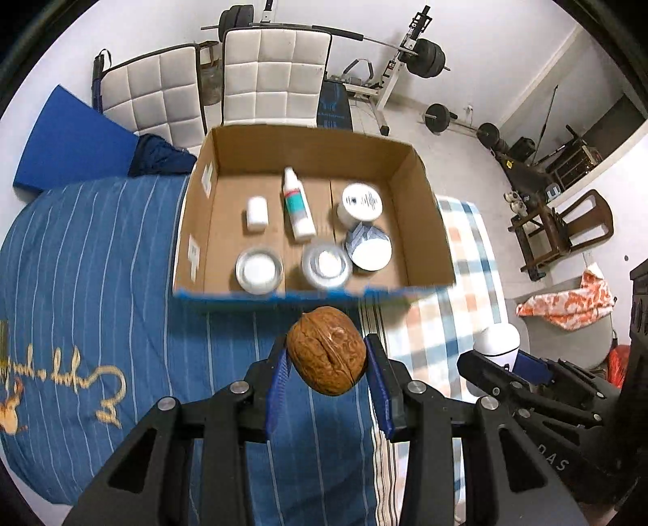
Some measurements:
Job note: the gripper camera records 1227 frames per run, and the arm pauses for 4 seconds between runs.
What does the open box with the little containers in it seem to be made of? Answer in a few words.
Brown cardboard

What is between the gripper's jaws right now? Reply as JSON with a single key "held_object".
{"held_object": "walnut"}

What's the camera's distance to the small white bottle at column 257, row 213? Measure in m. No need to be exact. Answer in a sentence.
The range from the camera to the small white bottle at column 257, row 213 is 0.33 metres.

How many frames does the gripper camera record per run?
The gripper camera records 1227 frames per run.

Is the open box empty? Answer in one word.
No

